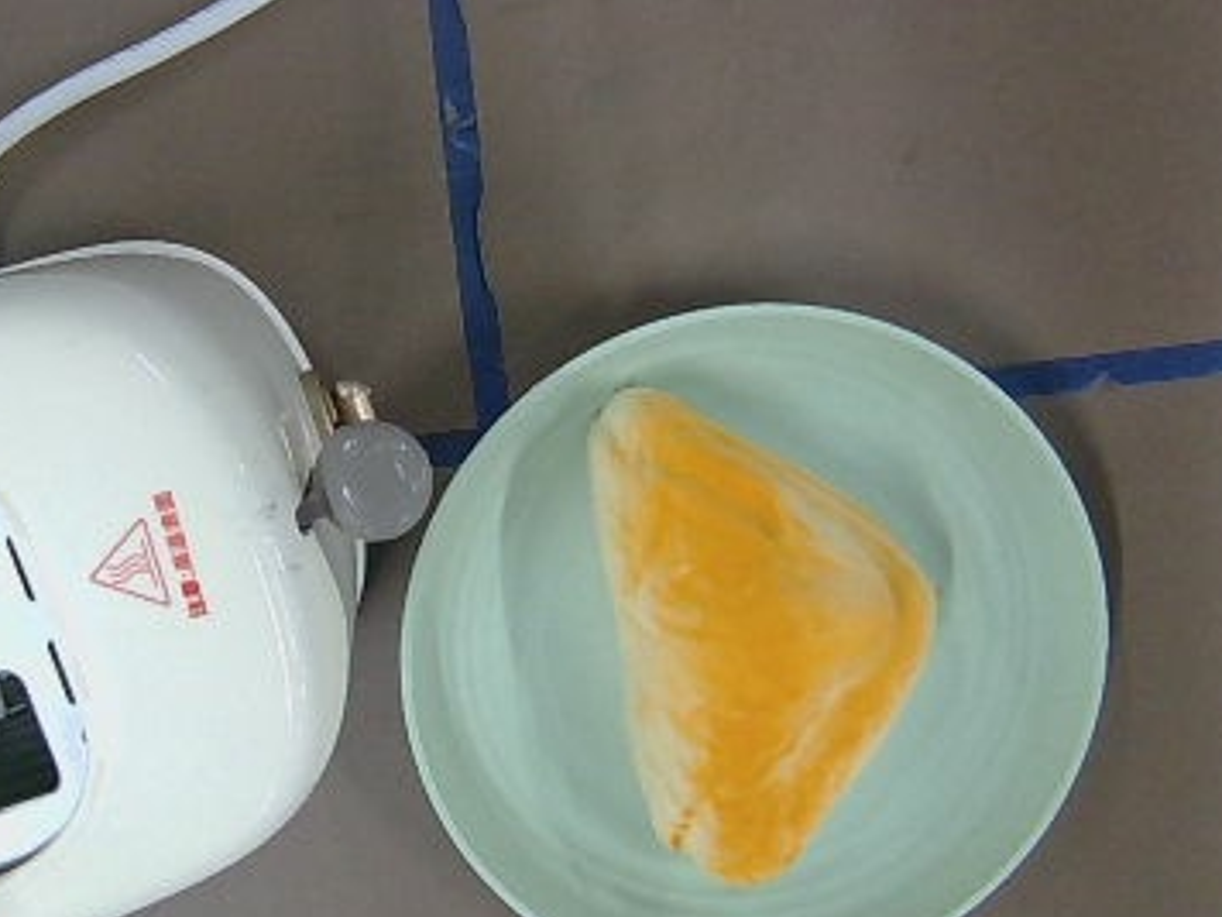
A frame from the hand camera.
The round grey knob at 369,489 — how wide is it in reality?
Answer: about 0.023 metres
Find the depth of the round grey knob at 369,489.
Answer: about 0.315 metres
